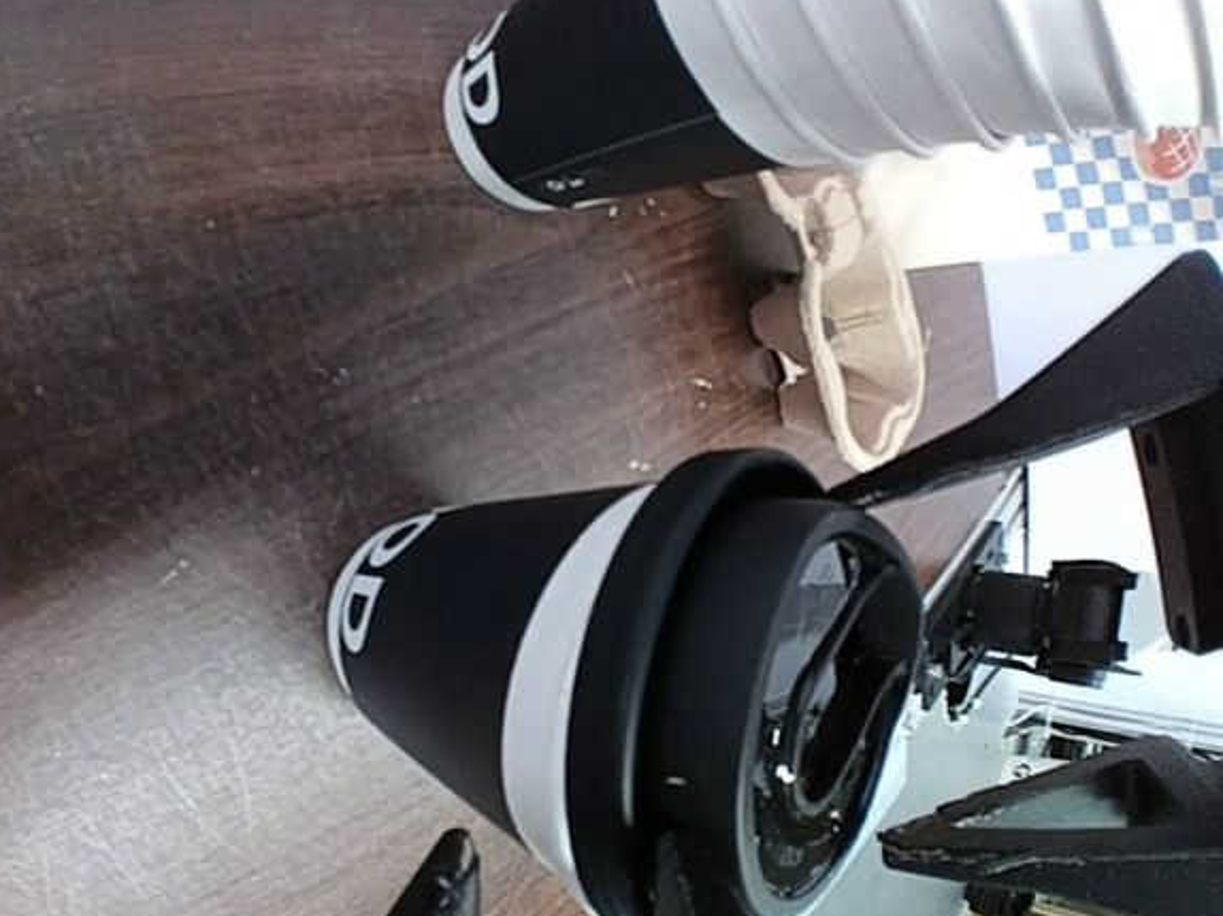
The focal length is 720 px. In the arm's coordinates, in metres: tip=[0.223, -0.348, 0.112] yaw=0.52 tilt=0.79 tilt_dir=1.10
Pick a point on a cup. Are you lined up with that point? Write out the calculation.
Cup: pixel (623, 667)
Going straight down, the gripper lands at: (567, 863)
Error right in the picture ≈ 0.003 m
Error up in the picture ≈ 0.030 m
Picture right, in the arm's axes = (cos(yaw), sin(yaw)) = (cos(0.52), sin(0.52)) = (0.868, 0.497)
Picture up, in the arm's axes = (-sin(yaw), cos(yaw)) = (-0.497, 0.868)
Move = error right × picture right + error up × picture up = 0.003 × (0.868, 0.497) + 0.030 × (-0.497, 0.868) = (-0.012, 0.028) m
Goal = tip + move = (0.223, -0.348) + (-0.012, 0.028) = (0.211, -0.320) m
Distance to move = √((-0.012)² + 0.028²) = 0.030 m
Lined up (within 0.02 m)? 0.030 ≥ 0.02, so no
